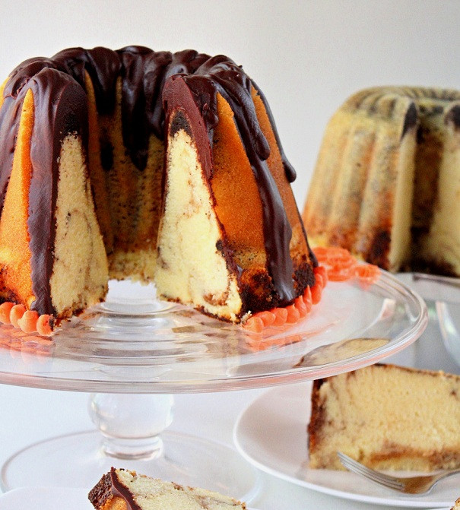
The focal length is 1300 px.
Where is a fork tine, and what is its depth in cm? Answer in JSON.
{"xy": [369, 473], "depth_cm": 78.4}
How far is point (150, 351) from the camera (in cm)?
70.8
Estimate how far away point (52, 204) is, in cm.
74.0
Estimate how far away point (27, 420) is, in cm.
89.6
